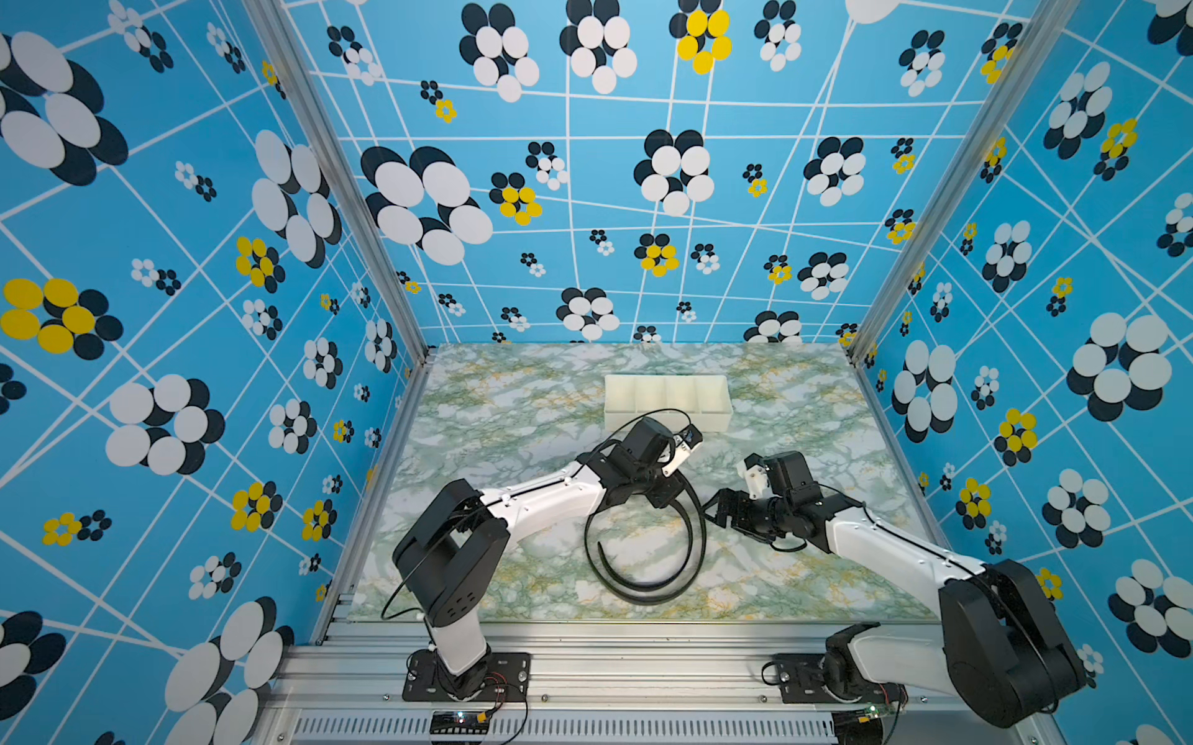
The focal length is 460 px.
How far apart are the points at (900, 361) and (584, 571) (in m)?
0.871
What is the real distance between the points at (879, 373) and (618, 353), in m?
0.673
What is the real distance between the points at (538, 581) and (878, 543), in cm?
57.7
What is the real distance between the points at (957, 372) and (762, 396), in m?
0.391
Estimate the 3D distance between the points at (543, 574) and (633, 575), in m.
0.169
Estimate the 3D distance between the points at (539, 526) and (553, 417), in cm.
57.0
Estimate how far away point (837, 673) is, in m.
0.659
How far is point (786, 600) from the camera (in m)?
0.834
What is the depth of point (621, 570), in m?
0.866
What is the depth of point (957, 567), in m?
0.473
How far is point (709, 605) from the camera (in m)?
0.830
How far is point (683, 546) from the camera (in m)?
0.900
